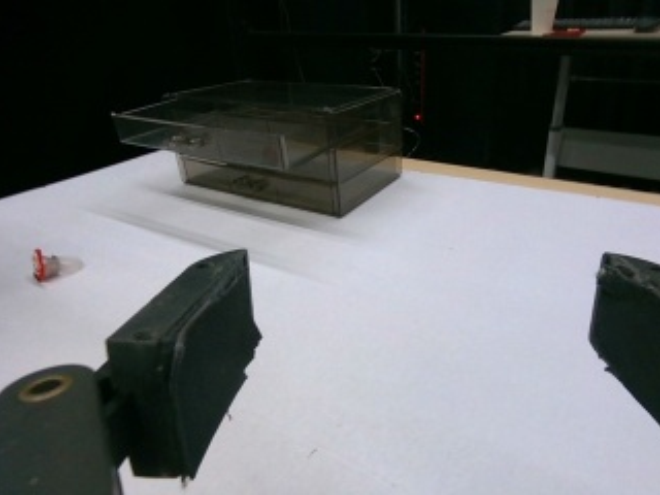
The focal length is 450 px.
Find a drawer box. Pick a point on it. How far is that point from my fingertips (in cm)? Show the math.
Where the fingertips would meet: pixel (418, 273), depth ≈ 11.2 cm
Drawer box: pixel (267, 145), depth ≈ 36.6 cm
Ahead = object depth - fingertip depth = 36.6 - 11.2 = 25.4 cm
Right of the fingertips ≈ -10.3 cm
Down from the fingertips ≈ -9.0 cm
Straight-line distance = √(ahead² + right² + down²) = √(25.4² + (-10.3)² + (-9.0)²) = 28.8 cm
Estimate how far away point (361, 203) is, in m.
0.468
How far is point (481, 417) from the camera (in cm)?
22.6
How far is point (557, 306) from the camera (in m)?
0.306
